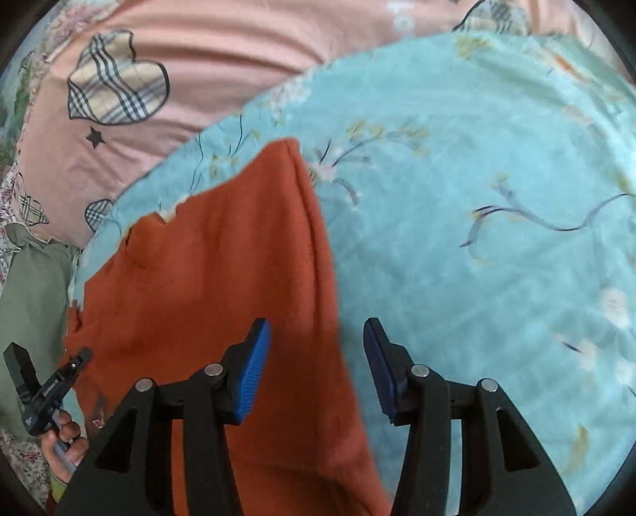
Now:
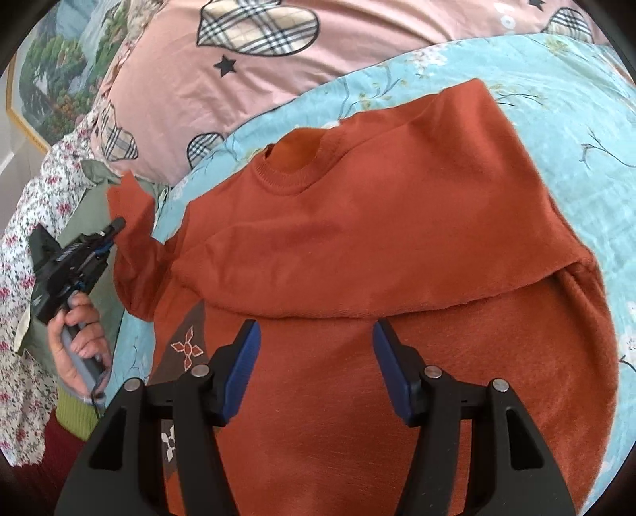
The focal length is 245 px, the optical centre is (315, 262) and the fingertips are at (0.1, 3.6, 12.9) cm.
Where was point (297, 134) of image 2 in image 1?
[142, 224]
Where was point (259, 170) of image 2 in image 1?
[124, 258]
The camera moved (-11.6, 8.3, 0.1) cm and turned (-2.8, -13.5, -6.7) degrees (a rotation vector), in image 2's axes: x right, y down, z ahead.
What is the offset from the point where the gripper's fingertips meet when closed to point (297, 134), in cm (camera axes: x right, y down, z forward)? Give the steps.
In image 1: (142, 224)
Lens distortion: too large to triangulate
Depth by eye: about 27.5 cm
Right of the camera: about -2.2 cm
Down from the camera: about -15.9 cm
From the fingertips = (right, down, depth) - fingertips = (-2.2, -15.9, 27.5) - (0.1, 3.6, 12.9) = (-2.3, -19.5, 14.6) cm
Between the fingers? no
